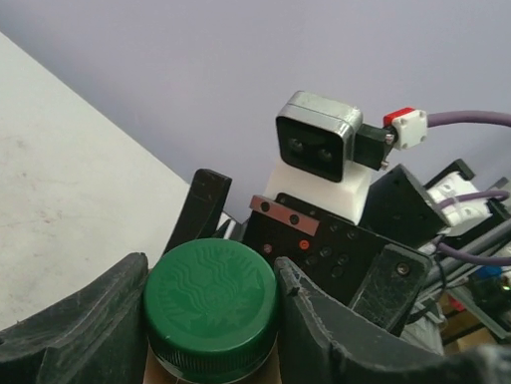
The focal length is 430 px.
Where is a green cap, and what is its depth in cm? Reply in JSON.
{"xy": [208, 293], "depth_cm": 11.9}
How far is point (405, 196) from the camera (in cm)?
28.6
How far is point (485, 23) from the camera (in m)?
0.59
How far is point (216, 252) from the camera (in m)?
0.13
